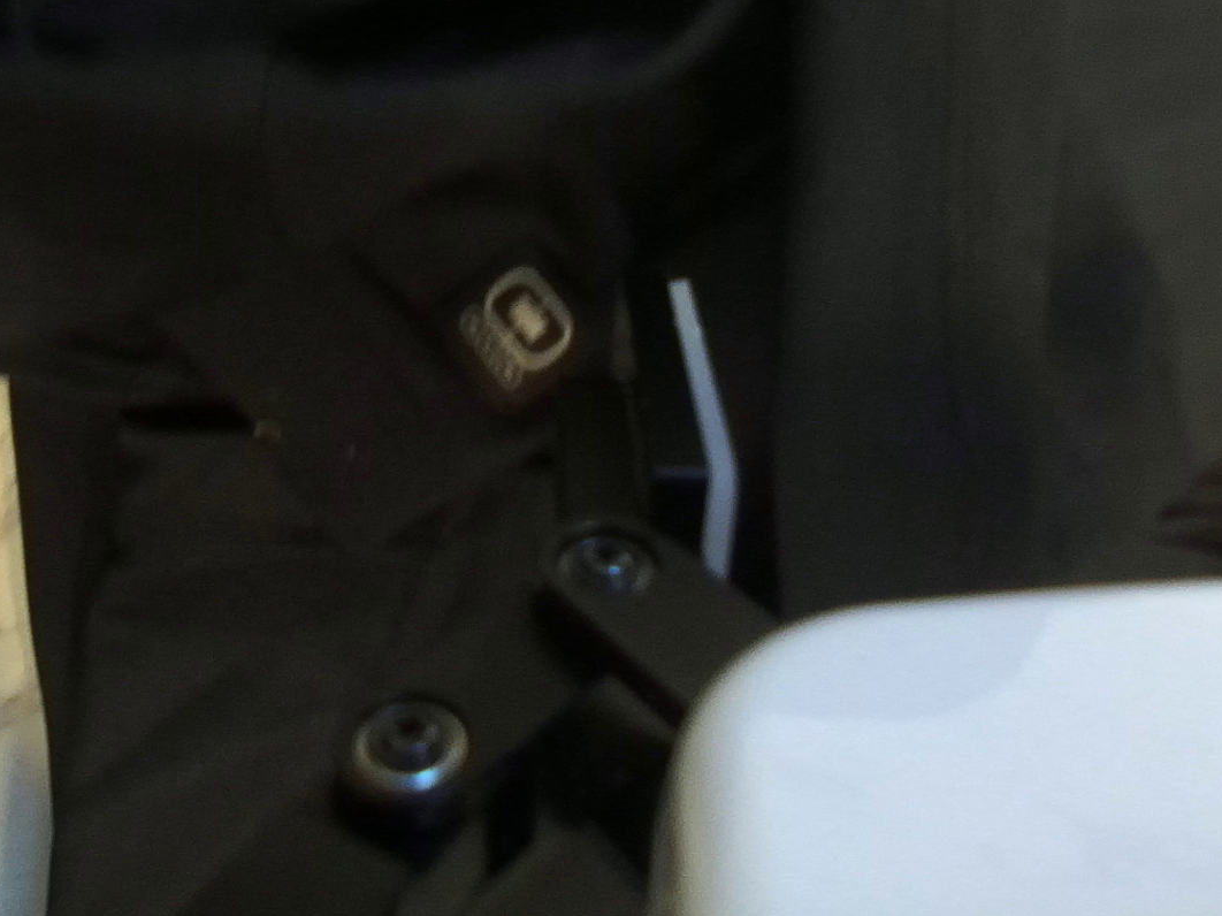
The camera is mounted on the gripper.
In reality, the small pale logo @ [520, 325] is 1.7 centimeters wide.
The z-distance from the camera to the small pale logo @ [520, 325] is 21.5 centimeters.
